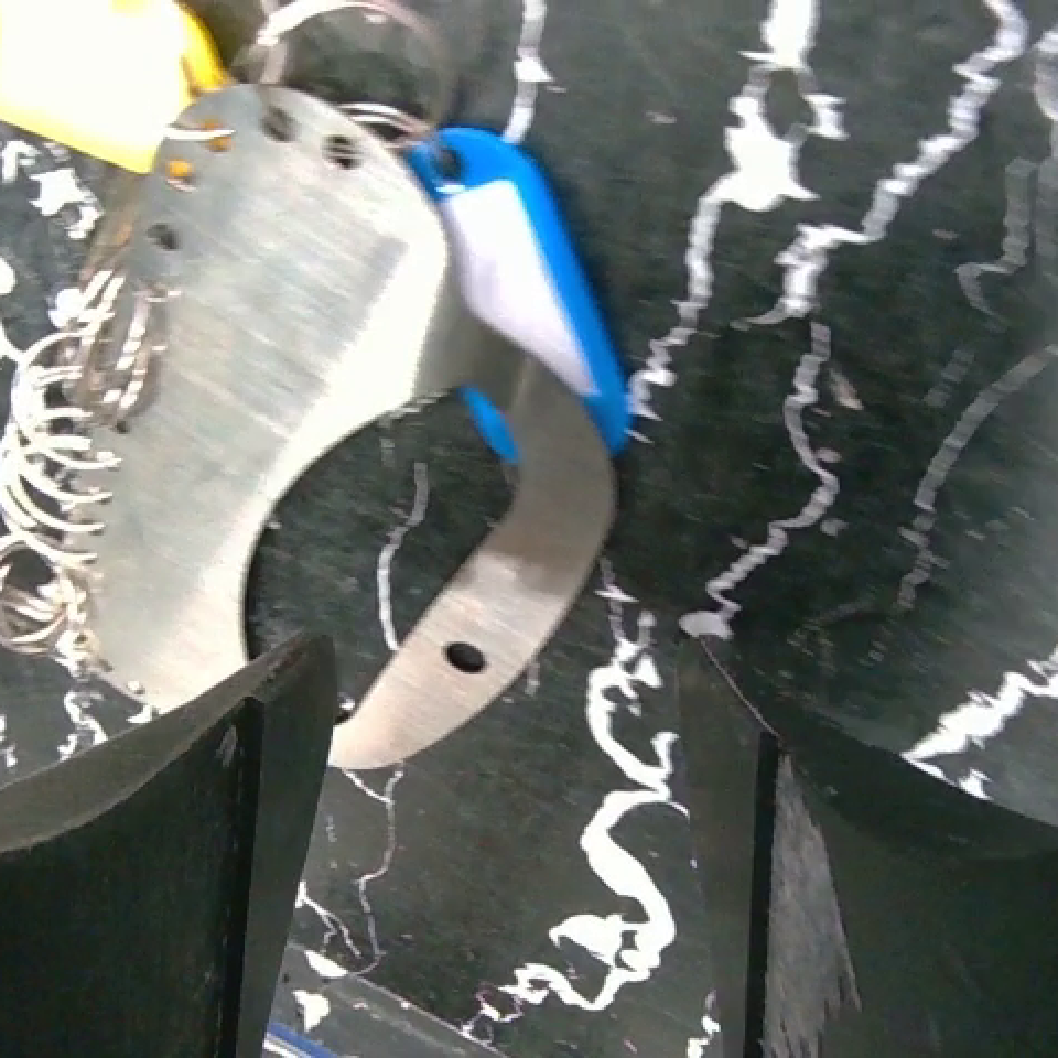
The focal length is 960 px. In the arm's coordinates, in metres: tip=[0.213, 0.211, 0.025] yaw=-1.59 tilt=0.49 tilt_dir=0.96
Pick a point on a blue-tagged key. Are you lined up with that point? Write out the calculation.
Blue-tagged key: at (519, 265)
Going straight down, the gripper lands at: (533, 604)
Error right in the image ≈ 0.001 m
Error up in the image ≈ 0.059 m
Image right, in the arm's axes = (cos(yaw), sin(yaw)) = (cos(-1.59), sin(-1.59)) = (-0.019, -1.000)
Image up, in the arm's axes = (-sin(yaw), cos(yaw)) = (1.000, -0.019)
Move = error right * image right + error up * image up = 0.001 * (-0.019, -1.000) + 0.059 * (1.000, -0.019) = (0.059, -0.002) m
New position = tip + move = (0.213, 0.211) + (0.059, -0.002) = (0.272, 0.209) m
Distance to move = sqrt(0.059^2 + (-0.002)^2) = 0.059 m
Lined up (within 0.02 m)? 0.059 >= 0.02, so no
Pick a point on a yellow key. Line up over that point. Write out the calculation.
Yellow key: at (84, 71)
Going straight down, the gripper lands at: (533, 604)
Error right in the image ≈ -0.061 m
Error up in the image ≈ 0.079 m
Image right, in the arm's axes = (cos(yaw), sin(yaw)) = (cos(-1.59), sin(-1.59)) = (-0.019, -1.000)
Image up, in the arm's axes = (-sin(yaw), cos(yaw)) = (1.000, -0.019)
Move = error right * image right + error up * image up = -0.061 * (-0.019, -1.000) + 0.079 * (1.000, -0.019) = (0.080, 0.059) m
New position = tip + move = (0.213, 0.211) + (0.080, 0.059) = (0.293, 0.270) m
Distance to move = sqrt(0.080^2 + 0.059^2) = 0.099 m
Already lined up (within 0.02 m)? 0.099 >= 0.02, so no
